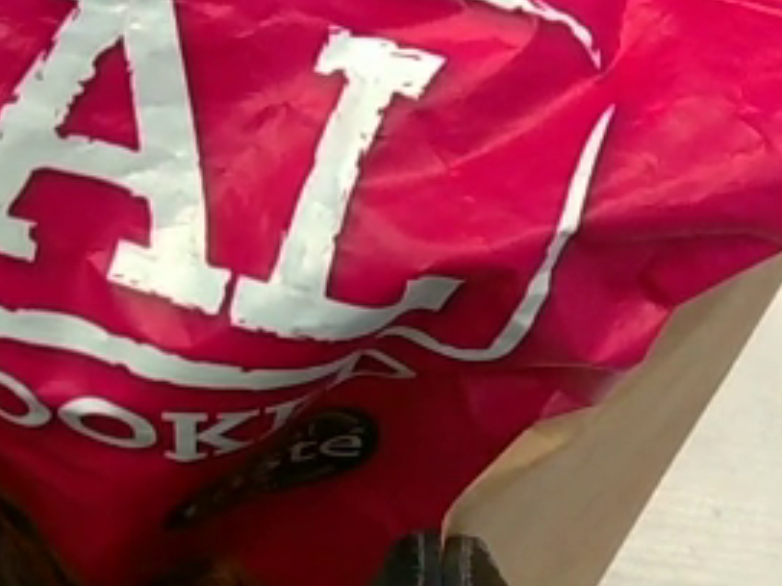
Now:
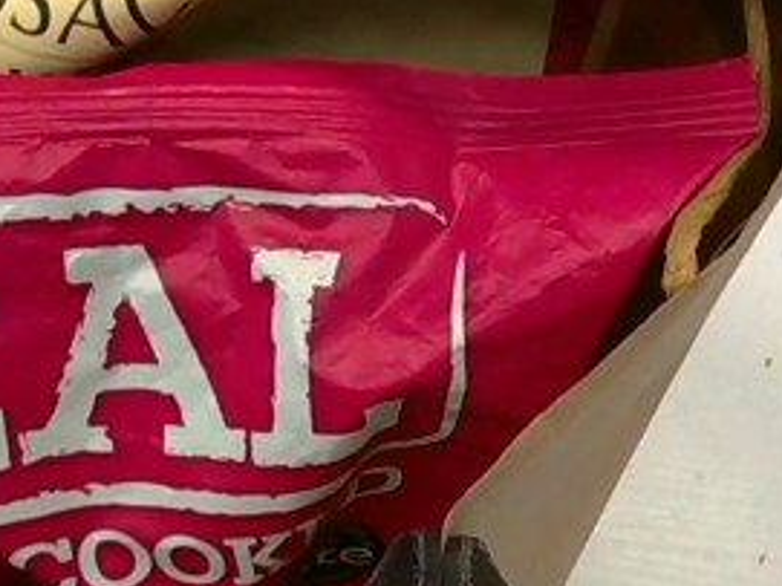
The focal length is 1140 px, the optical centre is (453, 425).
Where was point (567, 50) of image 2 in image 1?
hidden
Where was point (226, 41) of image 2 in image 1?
hidden
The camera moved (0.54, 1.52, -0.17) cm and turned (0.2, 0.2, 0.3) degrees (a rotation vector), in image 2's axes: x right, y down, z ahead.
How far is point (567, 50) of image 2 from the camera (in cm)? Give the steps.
Same point in image 1: hidden, so can't triangulate
Depth ≈ 19.8 cm
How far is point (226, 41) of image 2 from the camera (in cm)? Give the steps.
Same point in image 1: hidden, so can't triangulate
Depth ≈ 17.5 cm
